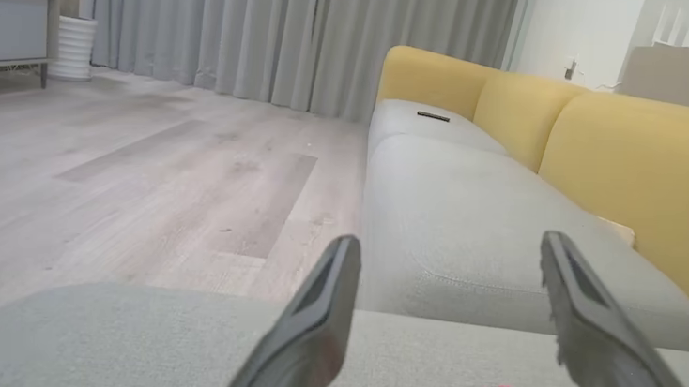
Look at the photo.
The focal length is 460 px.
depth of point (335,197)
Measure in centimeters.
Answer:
approx. 192.7 cm
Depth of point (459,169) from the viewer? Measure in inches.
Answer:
approx. 46.8 in
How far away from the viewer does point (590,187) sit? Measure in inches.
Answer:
approx. 48.9 in
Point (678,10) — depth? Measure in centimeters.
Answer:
approx. 156.4 cm
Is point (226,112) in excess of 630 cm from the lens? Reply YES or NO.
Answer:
NO
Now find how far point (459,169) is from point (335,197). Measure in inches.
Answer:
approx. 32.0 in
